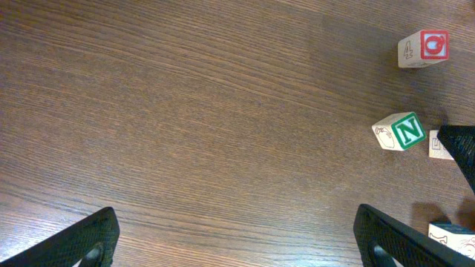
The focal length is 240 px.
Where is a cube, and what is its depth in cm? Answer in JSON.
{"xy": [423, 48], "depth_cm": 23.9}
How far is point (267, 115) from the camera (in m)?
0.259
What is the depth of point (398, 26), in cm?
27.1
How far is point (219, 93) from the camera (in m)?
0.256
